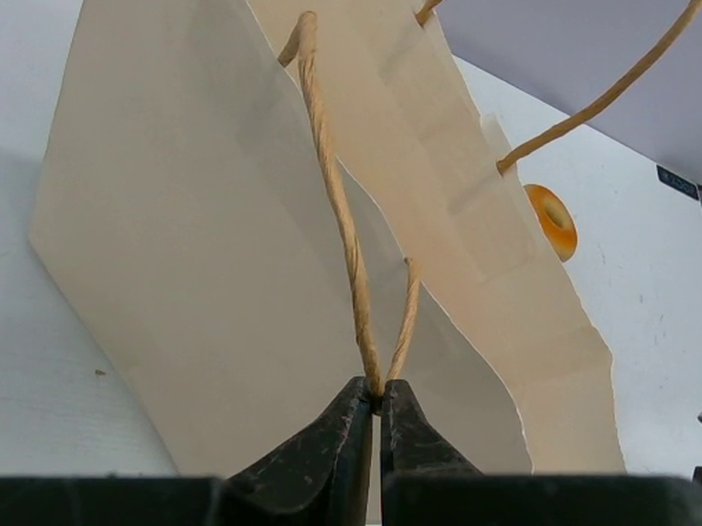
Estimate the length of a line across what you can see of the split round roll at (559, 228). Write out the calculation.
Real size ≈ 8.6 cm
Opposite edges: (538, 186), (572, 255)
Size in the image = √((572 - 538)² + (255 - 186)²) = 77 px
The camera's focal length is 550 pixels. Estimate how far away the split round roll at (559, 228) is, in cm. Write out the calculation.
Distance from the camera = focal length × real size / size in the image = 550 × 8.6 / 77 = 61.4 cm
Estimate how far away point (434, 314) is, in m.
0.175
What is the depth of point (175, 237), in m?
0.250
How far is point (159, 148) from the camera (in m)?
0.225
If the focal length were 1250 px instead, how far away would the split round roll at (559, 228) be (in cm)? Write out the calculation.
Distance from the camera = focal length × real size / size in the image = 1250 × 8.6 / 77 = 139.6 cm
